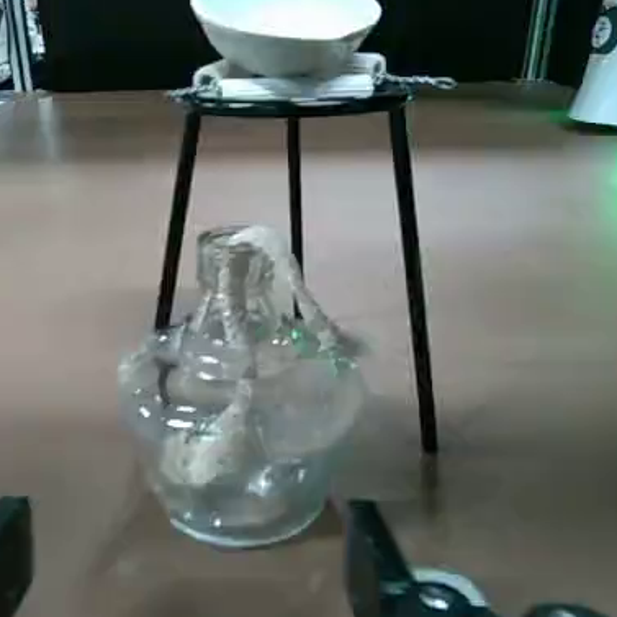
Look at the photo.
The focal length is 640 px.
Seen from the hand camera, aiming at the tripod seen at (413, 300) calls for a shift up.
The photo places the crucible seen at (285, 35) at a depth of 199 millimetres.
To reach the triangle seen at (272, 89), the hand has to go right.
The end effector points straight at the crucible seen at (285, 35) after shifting 26 millimetres to the right and 130 millimetres up.
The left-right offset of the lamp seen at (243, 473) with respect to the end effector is 13 millimetres to the right.
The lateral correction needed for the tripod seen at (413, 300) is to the right.
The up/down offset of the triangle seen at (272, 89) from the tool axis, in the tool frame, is 114 millimetres up.
